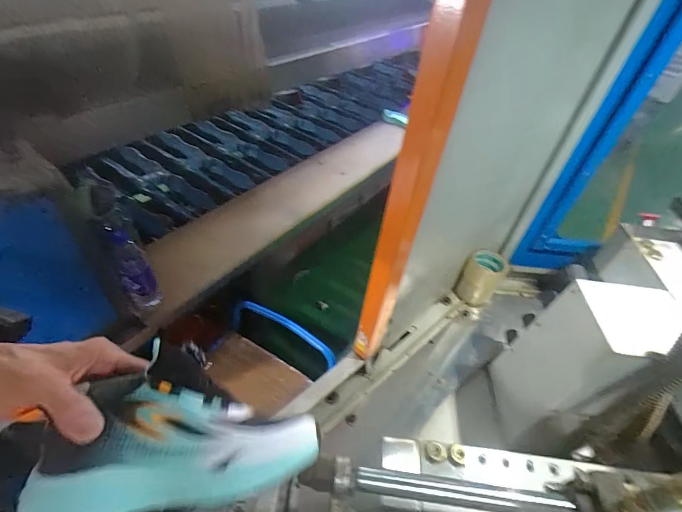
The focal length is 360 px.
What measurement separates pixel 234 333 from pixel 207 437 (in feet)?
2.81

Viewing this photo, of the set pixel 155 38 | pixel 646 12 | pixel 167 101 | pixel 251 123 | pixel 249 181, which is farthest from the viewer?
pixel 251 123

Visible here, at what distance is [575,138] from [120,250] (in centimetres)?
97.5

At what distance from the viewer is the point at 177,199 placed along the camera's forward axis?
4.682ft

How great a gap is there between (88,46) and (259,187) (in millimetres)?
596

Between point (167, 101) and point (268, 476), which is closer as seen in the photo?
point (268, 476)

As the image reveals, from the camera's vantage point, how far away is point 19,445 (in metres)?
0.70

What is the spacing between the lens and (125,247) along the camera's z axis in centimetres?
77.3

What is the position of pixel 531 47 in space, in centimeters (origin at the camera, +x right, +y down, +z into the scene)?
(28.9, -31.6, 54.1)

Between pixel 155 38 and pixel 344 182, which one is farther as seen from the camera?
pixel 344 182

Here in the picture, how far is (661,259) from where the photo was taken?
634 mm

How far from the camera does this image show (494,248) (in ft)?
3.03

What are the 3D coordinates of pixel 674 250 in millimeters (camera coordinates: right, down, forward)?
(609, -11, 651)

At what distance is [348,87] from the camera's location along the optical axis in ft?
8.01

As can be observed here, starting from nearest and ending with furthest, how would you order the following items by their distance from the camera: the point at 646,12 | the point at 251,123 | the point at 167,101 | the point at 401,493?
the point at 401,493 < the point at 646,12 < the point at 167,101 < the point at 251,123

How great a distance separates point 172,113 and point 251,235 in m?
0.40

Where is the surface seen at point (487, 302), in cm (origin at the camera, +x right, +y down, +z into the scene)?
(38.6, 12.1, 93.6)

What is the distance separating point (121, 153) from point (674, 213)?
1.80m

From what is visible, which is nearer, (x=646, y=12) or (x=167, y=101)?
(x=646, y=12)

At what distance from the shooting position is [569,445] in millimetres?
536

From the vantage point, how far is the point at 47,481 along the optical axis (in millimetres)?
257

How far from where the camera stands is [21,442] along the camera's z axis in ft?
2.32

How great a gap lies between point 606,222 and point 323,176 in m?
0.91
